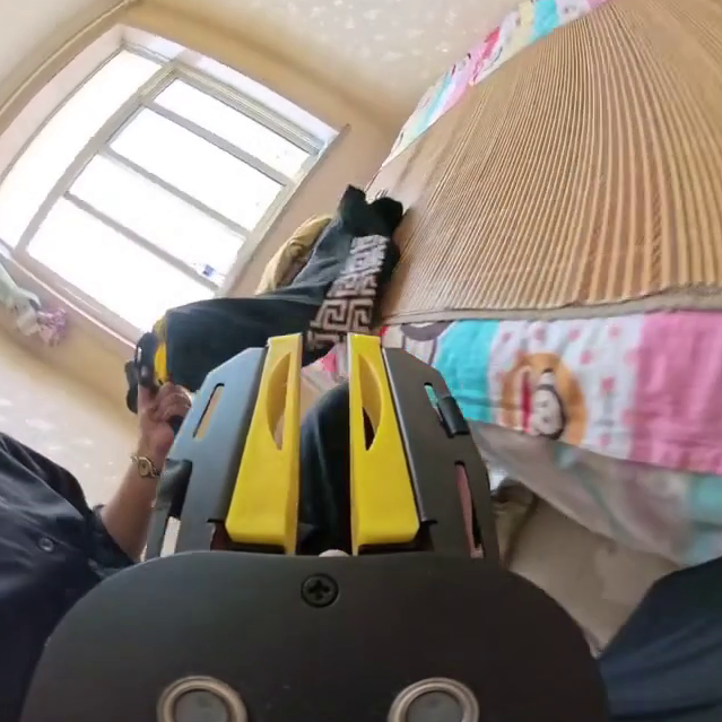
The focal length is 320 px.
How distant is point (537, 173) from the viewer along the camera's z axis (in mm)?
290

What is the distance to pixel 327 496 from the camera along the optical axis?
410mm

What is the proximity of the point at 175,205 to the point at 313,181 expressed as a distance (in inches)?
33.58

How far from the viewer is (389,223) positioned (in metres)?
0.605

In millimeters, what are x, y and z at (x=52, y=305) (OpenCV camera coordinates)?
(-1654, -281, 1172)

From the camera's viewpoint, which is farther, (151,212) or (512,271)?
(151,212)

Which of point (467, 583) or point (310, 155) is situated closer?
point (467, 583)

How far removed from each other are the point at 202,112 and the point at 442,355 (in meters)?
2.360

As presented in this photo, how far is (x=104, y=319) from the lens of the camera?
4.523 ft

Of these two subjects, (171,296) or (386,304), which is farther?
(171,296)

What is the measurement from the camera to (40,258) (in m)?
1.200

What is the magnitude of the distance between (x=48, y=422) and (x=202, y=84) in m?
2.260

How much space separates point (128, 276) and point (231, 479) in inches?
78.22

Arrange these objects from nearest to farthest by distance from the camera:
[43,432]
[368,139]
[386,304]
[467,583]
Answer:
[467,583] < [386,304] < [43,432] < [368,139]

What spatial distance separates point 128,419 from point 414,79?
2.448 metres

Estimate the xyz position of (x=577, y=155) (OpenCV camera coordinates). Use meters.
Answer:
(0.231, -0.203, 0.244)

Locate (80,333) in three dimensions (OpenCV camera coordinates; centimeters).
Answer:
(-149.2, -12.8, 127.0)

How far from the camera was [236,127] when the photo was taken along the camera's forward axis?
5.437ft

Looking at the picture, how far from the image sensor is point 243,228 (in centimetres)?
170.4

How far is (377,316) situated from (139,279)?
1725 millimetres

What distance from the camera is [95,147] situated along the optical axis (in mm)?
1255

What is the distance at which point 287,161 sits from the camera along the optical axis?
1.822 meters

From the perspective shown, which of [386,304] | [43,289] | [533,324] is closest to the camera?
[533,324]
